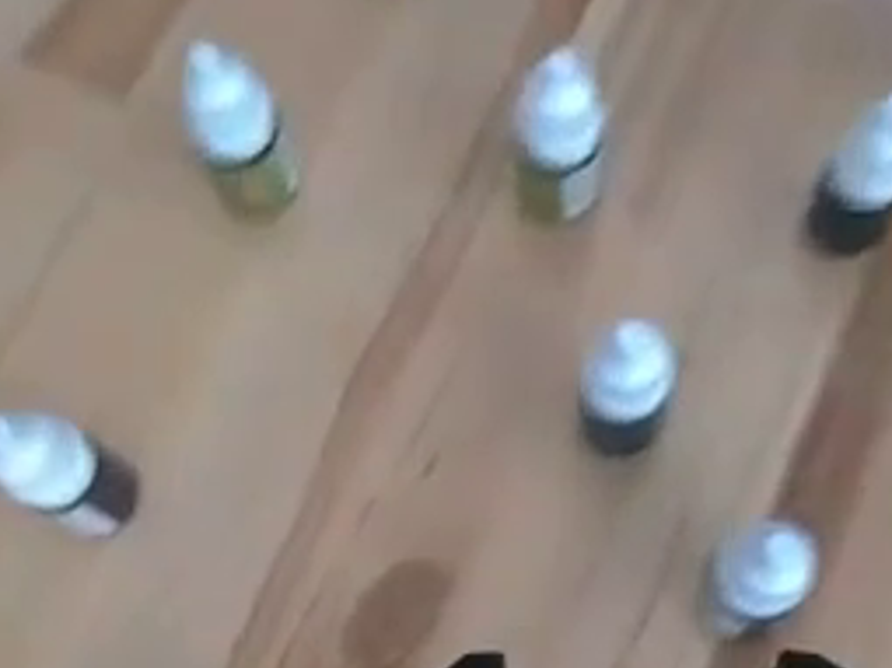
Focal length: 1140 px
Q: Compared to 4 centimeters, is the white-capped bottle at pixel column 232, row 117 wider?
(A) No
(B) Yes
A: (A)
